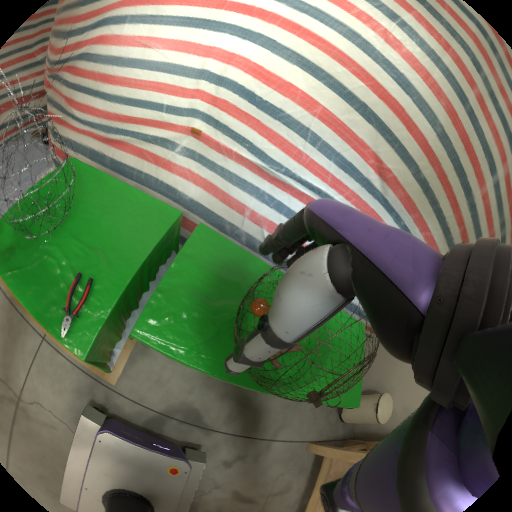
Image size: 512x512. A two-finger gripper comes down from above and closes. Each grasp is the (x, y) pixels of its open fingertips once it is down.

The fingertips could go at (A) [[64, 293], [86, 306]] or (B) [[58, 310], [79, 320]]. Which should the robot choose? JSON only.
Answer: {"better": "A", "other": "slips"}

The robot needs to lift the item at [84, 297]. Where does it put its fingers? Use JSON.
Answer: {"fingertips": [[63, 294], [85, 310]]}

